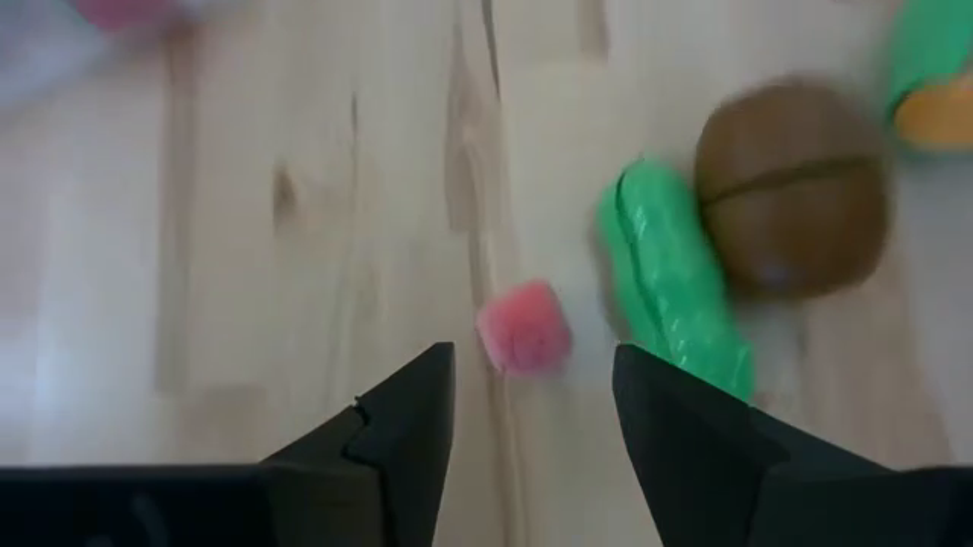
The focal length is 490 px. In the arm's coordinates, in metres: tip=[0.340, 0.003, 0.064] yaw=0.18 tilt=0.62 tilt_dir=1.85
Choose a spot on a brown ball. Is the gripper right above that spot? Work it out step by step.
Brown ball: at (791, 205)
Where the gripper would land: (533, 383)
Gap right in the picture ≈ 0.076 m
Gap up in the picture ≈ 0.047 m
Picture right, in the arm's axes = (cos(yaw), sin(yaw)) = (cos(0.18), sin(0.18)) = (0.984, 0.179)
Picture up, in the arm's axes = (-sin(yaw), cos(yaw)) = (-0.179, 0.984)
Move = gap right * picture right + gap up * picture up = 0.076 * (0.984, 0.179) + 0.047 * (-0.179, 0.984) = (0.066, 0.060) m
Goal = tip + move = (0.340, 0.003) + (0.066, 0.060) = (0.406, 0.063) m
Length of the move = sqrt(0.066^2 + 0.060^2) = 0.089 m
Lined up (within 0.02 m)? 0.089 >= 0.02, so no
